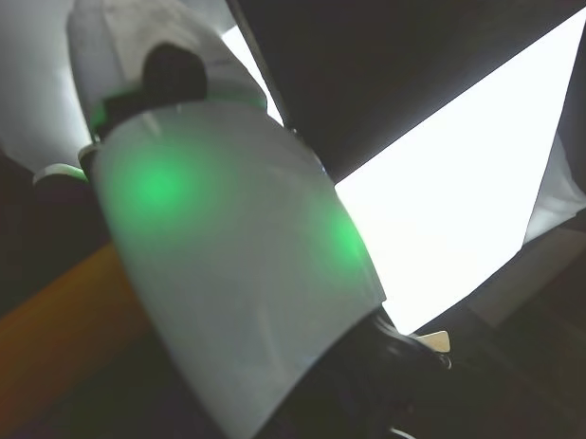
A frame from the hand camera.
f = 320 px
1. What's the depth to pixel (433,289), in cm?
59 cm
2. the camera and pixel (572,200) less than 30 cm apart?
no
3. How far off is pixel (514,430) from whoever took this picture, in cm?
157 cm
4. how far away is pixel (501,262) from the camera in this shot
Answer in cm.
64 cm
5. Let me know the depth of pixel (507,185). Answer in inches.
20 in
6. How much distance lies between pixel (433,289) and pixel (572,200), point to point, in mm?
321 mm
